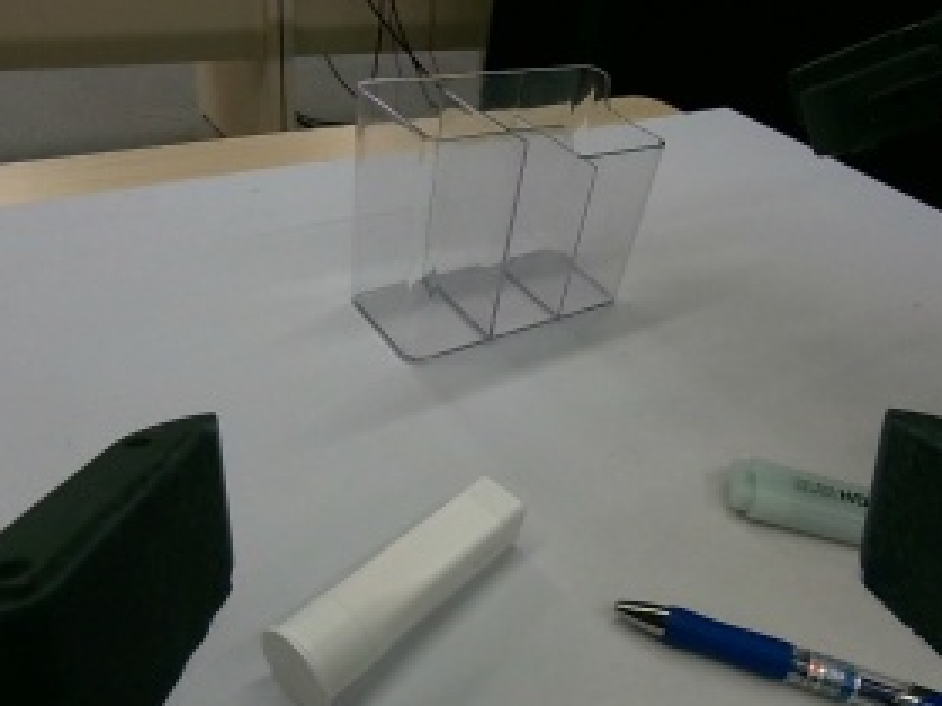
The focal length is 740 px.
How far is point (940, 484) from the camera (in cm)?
7.9
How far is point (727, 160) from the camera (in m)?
0.57
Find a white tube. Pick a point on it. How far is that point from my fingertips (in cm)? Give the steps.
Where the fingertips would meet: pixel (551, 441), depth ≈ 11.4 cm
White tube: pixel (339, 636), depth ≈ 19.3 cm
Forward = object depth - fingertip depth = 19.3 - 11.4 = 7.9 cm
Right of the fingertips ≈ -4.9 cm
Down from the fingertips ≈ 5.7 cm
Straight-line distance = sqrt(forward^2 + right^2 + down^2) = sqrt(7.9^2 + (-4.9)^2 + 5.7^2) = 10.9 cm
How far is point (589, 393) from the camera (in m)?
0.32
